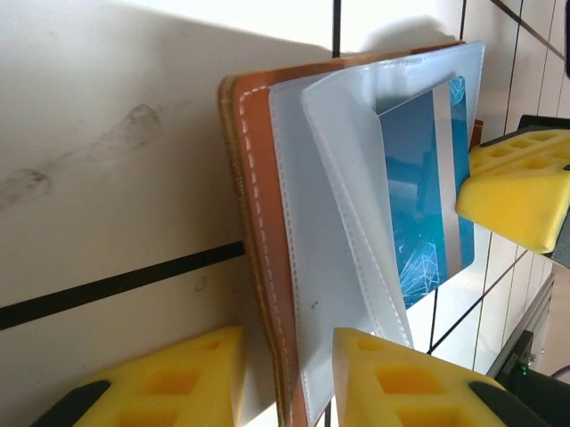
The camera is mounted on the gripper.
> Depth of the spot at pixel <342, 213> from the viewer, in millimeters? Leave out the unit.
99
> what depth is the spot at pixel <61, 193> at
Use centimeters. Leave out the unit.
6
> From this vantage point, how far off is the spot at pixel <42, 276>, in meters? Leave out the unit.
0.06
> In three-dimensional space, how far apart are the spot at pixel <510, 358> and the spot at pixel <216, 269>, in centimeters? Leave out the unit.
45
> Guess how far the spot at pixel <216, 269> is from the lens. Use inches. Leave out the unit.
3
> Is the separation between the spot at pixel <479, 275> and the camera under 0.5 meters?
yep
